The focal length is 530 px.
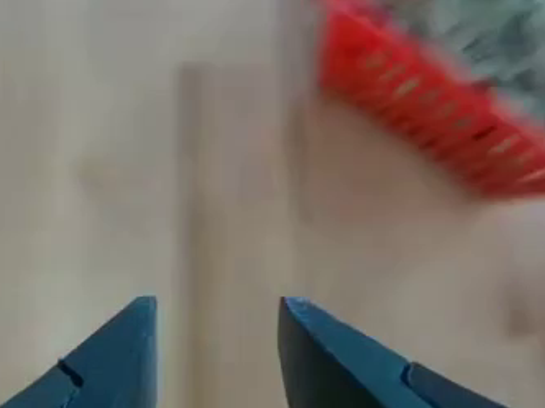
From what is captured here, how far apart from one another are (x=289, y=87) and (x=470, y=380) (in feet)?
0.424

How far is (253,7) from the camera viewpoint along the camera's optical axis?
0.754 ft

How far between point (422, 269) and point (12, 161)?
0.518ft

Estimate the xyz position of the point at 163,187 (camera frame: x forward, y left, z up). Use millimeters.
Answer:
(196, 41, 6)

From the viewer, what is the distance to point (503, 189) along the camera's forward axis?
20.7cm

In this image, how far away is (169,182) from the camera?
0.197 m

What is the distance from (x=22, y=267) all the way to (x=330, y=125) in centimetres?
13.0

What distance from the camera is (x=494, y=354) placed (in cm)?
20.8

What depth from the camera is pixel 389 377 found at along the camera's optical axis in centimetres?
7.2

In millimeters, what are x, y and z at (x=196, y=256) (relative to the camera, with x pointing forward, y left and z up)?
(191, 28, -19)

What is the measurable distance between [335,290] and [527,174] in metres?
0.072

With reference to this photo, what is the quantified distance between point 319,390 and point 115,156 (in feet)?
0.454

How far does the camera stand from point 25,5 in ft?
0.673

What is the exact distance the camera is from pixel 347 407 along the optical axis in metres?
0.074

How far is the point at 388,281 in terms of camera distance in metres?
0.207

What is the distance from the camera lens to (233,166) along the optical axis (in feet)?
0.675

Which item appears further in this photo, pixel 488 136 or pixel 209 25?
pixel 209 25

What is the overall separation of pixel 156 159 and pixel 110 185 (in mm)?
20

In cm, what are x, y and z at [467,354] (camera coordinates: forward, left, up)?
(20.5, -6.9, -5.5)
